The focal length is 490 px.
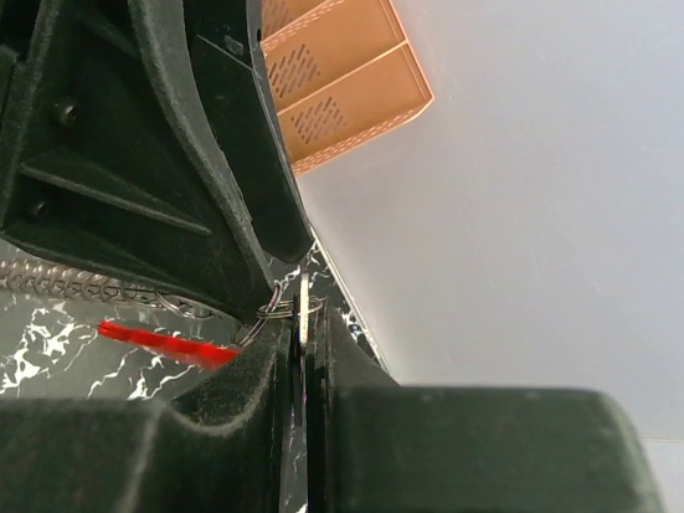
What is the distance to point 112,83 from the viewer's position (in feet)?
0.39

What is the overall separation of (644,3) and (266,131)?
547mm

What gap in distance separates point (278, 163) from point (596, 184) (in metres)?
0.57

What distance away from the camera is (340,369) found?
91mm

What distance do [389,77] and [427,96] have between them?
0.187 ft

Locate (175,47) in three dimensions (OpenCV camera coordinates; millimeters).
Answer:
(-39, -48, 112)

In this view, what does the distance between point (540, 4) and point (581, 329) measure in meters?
0.44

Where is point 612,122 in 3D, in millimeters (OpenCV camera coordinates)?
(323, -160, 586)

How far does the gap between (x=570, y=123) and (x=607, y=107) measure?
0.141 feet

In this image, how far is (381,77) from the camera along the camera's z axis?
0.65 m

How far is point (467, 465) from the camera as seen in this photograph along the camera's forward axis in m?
0.03

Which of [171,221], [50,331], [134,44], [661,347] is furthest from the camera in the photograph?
[661,347]

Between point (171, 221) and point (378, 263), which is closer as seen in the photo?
point (171, 221)

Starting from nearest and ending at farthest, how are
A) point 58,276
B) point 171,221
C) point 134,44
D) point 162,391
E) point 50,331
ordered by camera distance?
point 134,44 → point 171,221 → point 58,276 → point 50,331 → point 162,391

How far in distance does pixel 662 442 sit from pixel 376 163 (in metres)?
0.59

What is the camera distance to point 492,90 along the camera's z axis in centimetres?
62.9

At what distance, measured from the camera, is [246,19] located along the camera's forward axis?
0.510ft

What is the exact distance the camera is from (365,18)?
0.62 m

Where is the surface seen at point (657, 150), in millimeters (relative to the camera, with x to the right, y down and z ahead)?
(371, -124, 578)

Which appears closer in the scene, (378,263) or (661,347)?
(661,347)

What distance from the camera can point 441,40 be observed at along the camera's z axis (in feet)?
2.06

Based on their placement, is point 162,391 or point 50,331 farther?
point 162,391

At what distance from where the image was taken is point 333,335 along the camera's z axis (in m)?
0.11
